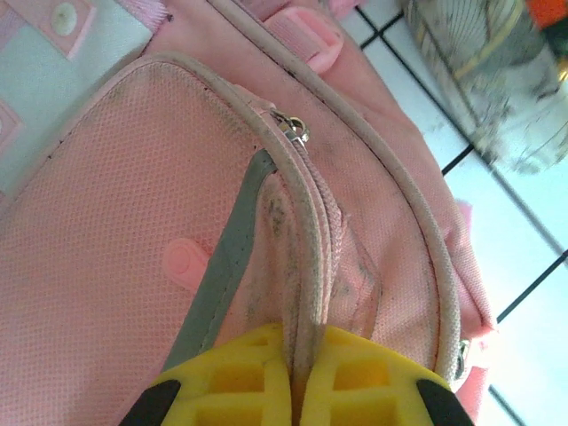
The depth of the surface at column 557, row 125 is 210 mm.
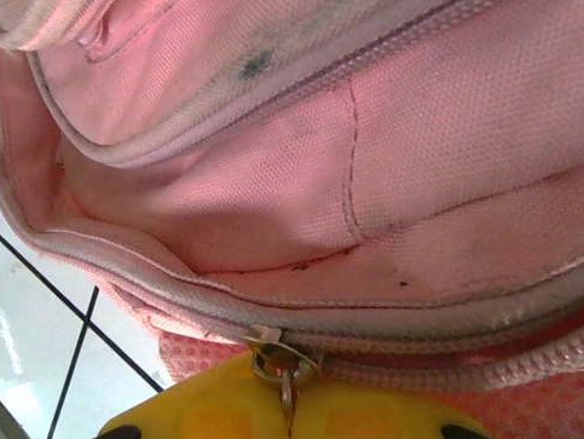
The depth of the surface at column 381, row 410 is 71 mm.
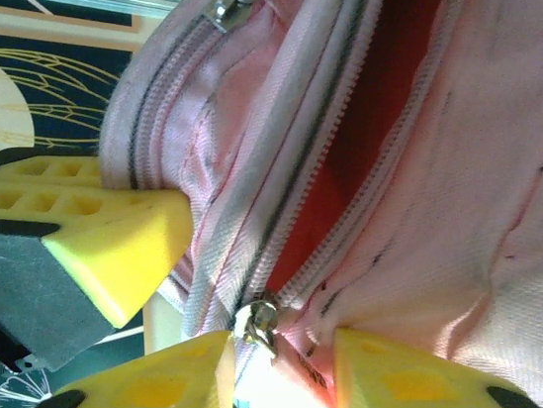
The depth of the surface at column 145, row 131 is 108 mm.
